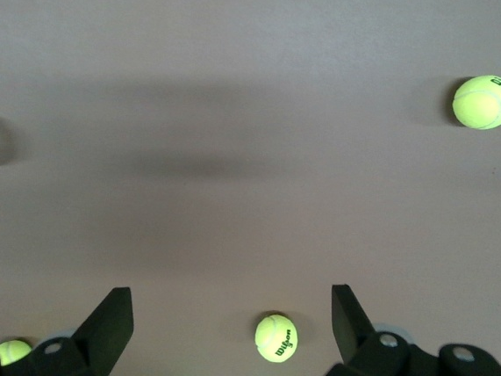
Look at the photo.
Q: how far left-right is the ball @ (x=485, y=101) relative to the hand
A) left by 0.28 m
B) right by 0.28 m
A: B) right by 0.28 m
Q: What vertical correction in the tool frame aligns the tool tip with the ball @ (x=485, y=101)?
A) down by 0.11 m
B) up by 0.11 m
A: B) up by 0.11 m
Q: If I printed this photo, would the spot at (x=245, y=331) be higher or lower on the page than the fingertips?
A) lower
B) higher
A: A) lower
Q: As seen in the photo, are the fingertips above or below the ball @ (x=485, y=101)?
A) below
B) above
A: A) below
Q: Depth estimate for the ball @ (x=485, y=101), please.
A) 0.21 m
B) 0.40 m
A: B) 0.40 m
